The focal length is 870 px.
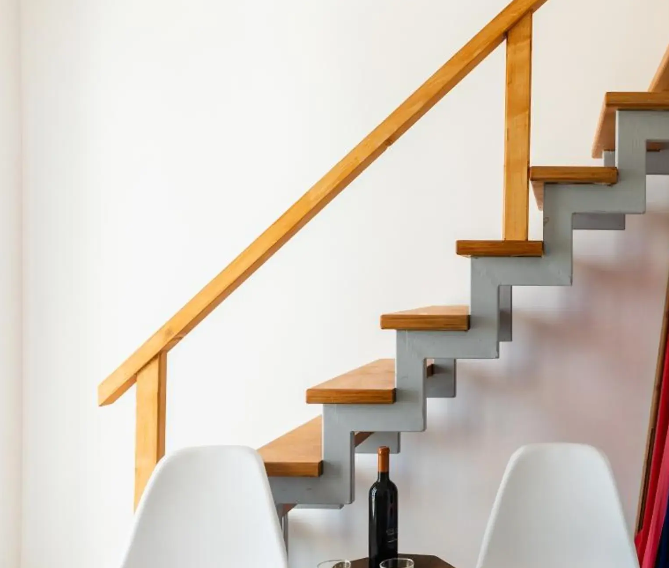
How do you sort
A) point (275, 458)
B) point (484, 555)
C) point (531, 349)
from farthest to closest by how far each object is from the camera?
point (531, 349) > point (275, 458) > point (484, 555)

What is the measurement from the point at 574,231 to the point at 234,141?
144 cm

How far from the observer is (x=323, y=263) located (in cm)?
360

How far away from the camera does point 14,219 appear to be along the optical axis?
12.1 ft

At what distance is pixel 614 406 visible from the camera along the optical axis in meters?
3.48

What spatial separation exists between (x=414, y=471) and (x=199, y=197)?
4.70ft

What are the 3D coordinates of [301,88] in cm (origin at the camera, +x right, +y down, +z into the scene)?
(-13, -81, 361)

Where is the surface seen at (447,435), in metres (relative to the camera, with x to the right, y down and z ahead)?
(0.46, 0.62, 3.56)

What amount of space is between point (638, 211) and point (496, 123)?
105 cm

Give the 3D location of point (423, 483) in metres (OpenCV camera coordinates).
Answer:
(0.37, 0.81, 3.57)

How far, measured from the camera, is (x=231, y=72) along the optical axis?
11.9 feet

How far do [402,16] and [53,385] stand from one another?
82.7 inches

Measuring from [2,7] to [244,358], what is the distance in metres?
1.73

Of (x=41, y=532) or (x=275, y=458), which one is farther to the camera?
(x=41, y=532)

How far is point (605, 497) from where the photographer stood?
2.31 meters

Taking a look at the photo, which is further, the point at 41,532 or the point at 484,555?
the point at 41,532

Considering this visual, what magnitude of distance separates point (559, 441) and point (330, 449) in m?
1.25

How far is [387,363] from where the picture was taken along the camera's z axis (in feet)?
11.5

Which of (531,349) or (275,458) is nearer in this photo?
(275,458)

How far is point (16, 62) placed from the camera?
3690 millimetres

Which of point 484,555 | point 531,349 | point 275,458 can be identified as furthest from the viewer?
point 531,349

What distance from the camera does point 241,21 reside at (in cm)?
363

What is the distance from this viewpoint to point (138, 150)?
3.67m
